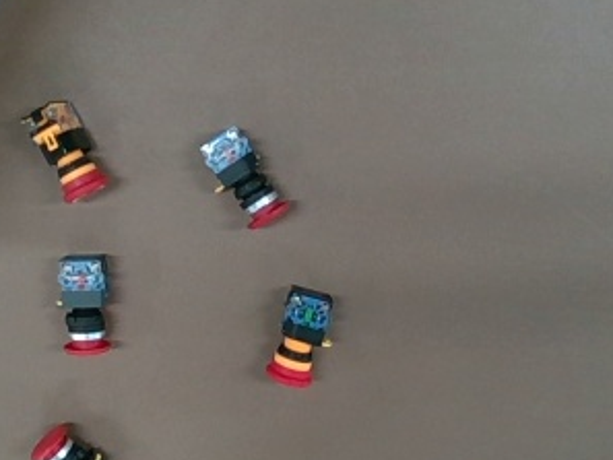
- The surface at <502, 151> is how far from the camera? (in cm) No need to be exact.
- Roughly 65 centimetres.
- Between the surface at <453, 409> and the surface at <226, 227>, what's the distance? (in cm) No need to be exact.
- Roughly 24 centimetres.
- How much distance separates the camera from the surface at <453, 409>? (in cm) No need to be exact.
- Roughly 69 centimetres.
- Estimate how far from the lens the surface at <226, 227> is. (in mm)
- Roughly 647 millimetres.
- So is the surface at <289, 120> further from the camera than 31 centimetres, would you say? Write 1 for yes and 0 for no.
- 1
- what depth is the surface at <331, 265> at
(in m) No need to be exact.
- Roughly 0.66 metres.
